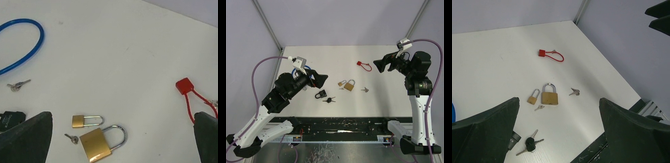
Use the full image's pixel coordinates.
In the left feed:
Work out whether the spot at pixel (20,117) or the spot at pixel (25,5) is the more distant one.
=> spot at pixel (25,5)
Let me know the depth of the large padlock at (97,145). [mm] Number only.
=> 535
Find the depth of the small key at (18,85). [mm] Number only.
=> 662
How far off is the spot at pixel (107,90) from whoever took this picture, in mm? Number only.
=> 624
How far off is the spot at pixel (107,90) from the small key at (18,85), in mm? Number only.
=> 237
what depth is the spot at pixel (68,139) at
[mm] Number only.
=> 570
What's the z-distance of the spot at pixel (113,21) from the camera, in mm? Number only.
=> 750
Tell me the distance from the camera to the spot at pixel (167,124). [mm] Number only.
=> 554
